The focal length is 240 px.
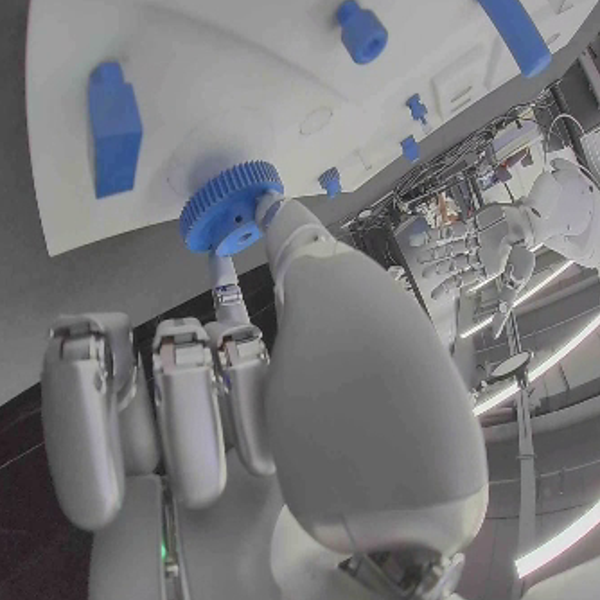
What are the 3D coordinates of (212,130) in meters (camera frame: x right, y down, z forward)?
(-0.040, -0.062, 0.096)

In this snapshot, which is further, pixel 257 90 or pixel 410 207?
pixel 410 207

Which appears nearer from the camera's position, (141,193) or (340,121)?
(141,193)

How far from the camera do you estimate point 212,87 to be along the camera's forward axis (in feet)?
0.243

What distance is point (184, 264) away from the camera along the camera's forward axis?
0.254 metres

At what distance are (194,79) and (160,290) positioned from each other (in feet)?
0.858

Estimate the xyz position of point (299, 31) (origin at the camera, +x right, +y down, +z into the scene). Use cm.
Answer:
(0.0, -6.5, 5.6)

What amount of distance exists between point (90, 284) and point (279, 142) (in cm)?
17.0

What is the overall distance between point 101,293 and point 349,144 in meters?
0.249

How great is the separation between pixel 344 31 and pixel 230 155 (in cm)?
8.6

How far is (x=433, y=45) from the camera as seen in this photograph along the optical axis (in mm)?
90

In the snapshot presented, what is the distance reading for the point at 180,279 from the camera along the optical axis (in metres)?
0.294

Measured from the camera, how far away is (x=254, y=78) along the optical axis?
0.264ft

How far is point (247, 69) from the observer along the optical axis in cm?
7.5

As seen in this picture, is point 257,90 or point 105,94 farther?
point 257,90

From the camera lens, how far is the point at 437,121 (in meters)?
0.246

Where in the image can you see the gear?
(227, 205)

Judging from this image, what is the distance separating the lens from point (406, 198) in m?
0.722
